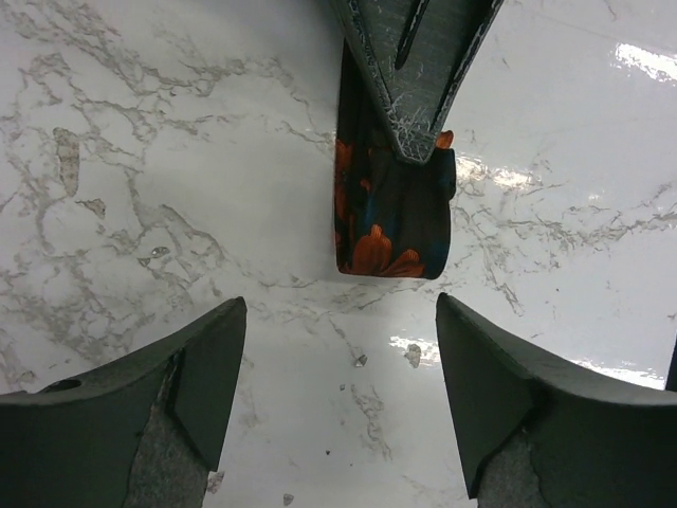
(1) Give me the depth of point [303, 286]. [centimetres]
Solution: 18.2
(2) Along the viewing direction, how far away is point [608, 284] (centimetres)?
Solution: 20.6
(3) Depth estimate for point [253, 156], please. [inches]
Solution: 6.9
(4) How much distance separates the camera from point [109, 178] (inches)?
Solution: 6.6
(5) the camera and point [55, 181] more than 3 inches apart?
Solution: yes
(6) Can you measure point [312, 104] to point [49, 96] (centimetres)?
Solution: 10.4
